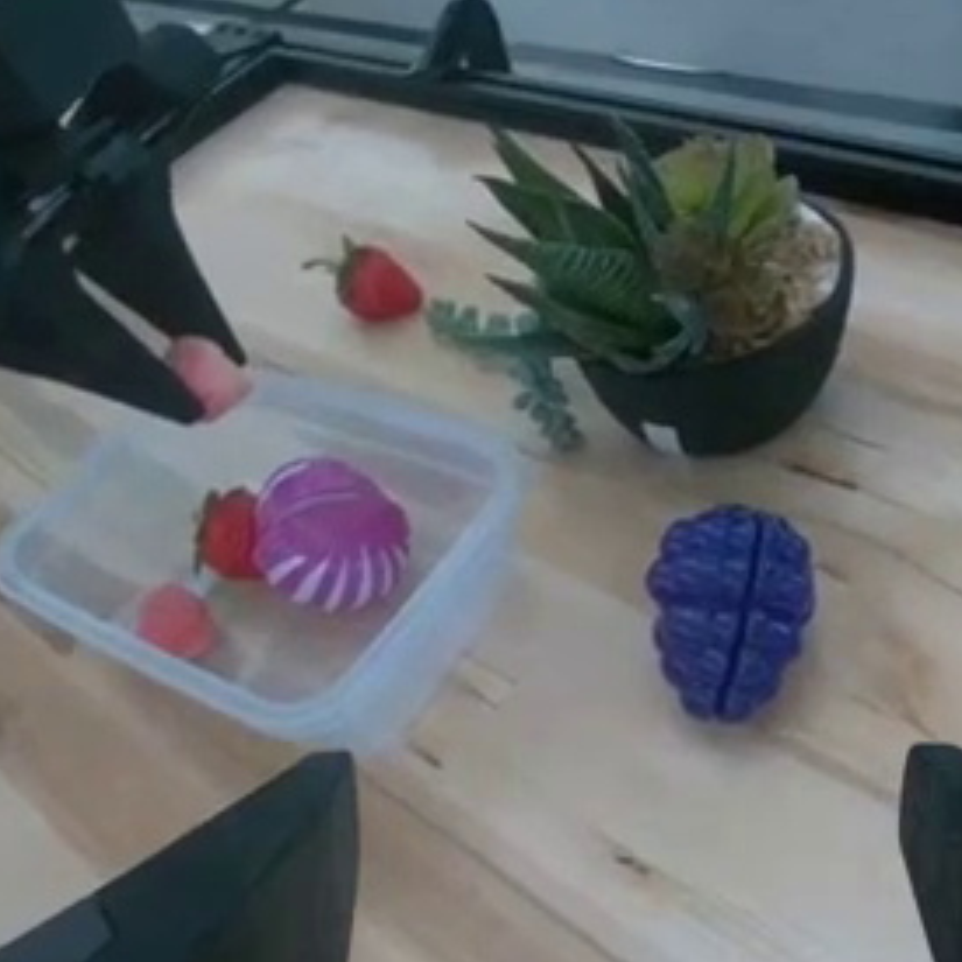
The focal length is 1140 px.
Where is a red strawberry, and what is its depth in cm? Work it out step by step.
Pixel: (376, 288)
Endpoints: (343, 256), (405, 318)
Apparent size = √((405 − 343)² + (318 − 256)²) = 88 px
True size ≈ 3.8 cm
Depth = focal length × true size / apparent size = 1140 × 3.8 / 88 = 49.2 cm
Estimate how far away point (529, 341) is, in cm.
39.2
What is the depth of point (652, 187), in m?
0.34
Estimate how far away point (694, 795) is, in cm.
32.8
